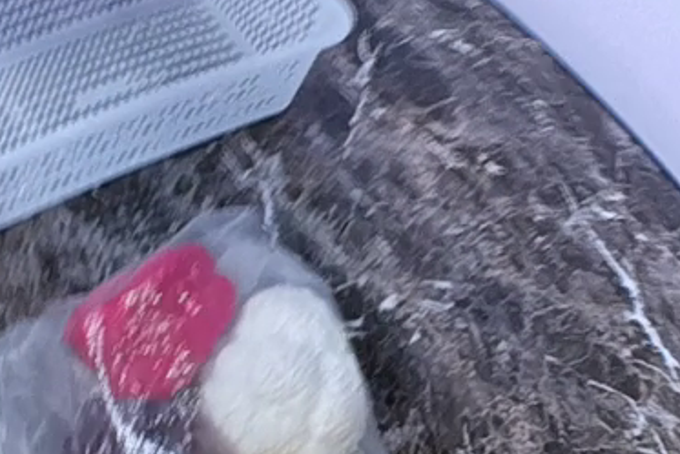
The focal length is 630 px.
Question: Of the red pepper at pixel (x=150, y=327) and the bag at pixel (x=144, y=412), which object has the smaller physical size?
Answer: red pepper

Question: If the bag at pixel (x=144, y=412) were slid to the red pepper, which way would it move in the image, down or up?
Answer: up

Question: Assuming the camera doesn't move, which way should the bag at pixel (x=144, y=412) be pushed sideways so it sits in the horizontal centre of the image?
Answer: right

